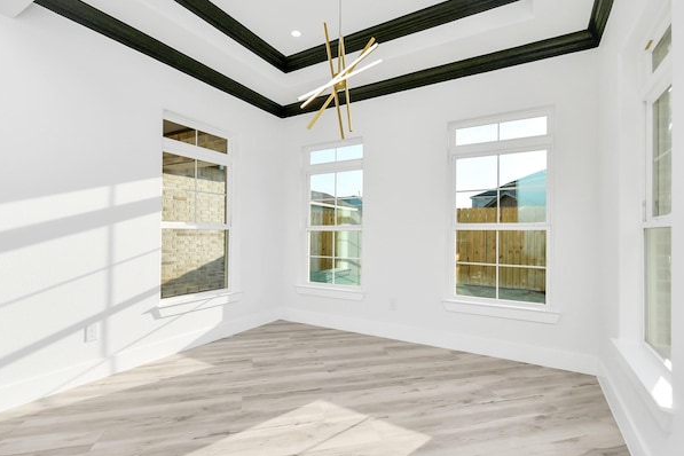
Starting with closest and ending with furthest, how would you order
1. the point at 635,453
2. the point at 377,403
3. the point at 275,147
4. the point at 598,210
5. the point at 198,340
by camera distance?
the point at 635,453 < the point at 377,403 < the point at 598,210 < the point at 198,340 < the point at 275,147

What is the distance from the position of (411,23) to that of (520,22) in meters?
0.90

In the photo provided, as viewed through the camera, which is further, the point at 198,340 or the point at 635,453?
the point at 198,340

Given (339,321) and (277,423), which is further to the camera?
(339,321)

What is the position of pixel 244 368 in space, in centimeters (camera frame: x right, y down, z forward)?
(-85, 123, 300)

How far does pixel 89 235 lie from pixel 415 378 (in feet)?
9.26

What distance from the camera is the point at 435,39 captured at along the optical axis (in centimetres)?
310

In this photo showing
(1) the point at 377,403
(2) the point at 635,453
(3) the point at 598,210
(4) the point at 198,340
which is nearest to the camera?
(2) the point at 635,453

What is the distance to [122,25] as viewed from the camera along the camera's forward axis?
2.79m

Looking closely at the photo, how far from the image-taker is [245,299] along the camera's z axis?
4.14 meters

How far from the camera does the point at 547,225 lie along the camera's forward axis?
312cm

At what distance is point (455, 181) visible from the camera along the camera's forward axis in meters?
3.59

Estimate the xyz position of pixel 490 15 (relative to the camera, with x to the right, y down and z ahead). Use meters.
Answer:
(1.25, -1.79, 2.86)

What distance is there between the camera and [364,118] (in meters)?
4.04

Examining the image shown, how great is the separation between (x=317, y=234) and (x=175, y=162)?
1.92 metres

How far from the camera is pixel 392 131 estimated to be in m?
3.86

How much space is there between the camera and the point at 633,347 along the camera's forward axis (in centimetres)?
208

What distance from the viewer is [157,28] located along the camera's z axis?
113 inches

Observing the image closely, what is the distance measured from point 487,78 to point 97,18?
3.41 m

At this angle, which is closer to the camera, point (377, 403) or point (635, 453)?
point (635, 453)

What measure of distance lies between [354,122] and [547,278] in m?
2.64

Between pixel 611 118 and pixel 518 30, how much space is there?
108 cm

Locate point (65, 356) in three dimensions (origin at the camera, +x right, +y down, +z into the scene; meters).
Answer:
(-2.05, 0.96, 2.55)
